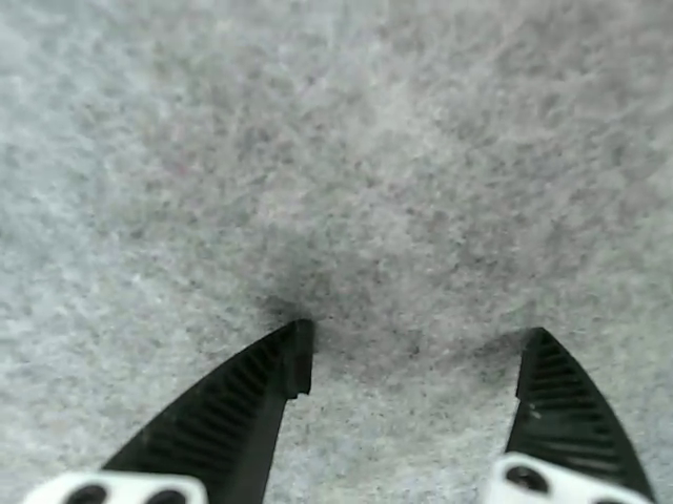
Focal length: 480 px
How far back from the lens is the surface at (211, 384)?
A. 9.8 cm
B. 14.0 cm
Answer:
A
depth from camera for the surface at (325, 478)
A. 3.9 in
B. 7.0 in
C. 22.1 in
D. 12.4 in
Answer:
B
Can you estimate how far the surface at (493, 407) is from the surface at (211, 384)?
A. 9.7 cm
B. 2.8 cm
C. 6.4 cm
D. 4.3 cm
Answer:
A
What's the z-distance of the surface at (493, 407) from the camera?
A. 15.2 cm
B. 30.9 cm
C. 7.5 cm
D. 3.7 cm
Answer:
A
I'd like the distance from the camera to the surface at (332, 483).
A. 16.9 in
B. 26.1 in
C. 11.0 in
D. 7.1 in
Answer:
D
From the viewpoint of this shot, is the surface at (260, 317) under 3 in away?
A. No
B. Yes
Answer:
A
